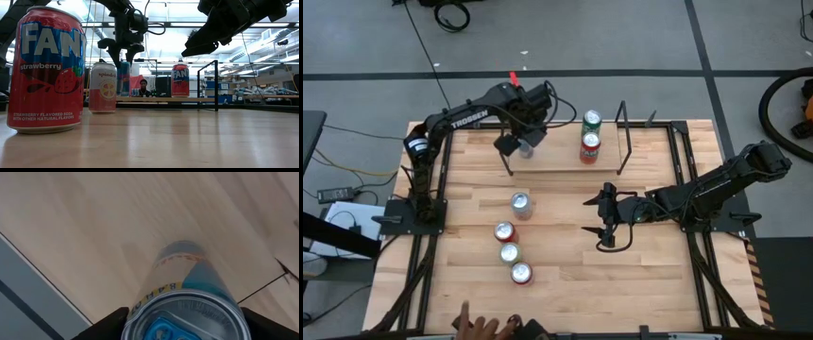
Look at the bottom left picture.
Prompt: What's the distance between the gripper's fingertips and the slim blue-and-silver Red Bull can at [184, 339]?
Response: Around 2.1 cm to the slim blue-and-silver Red Bull can at [184, 339].

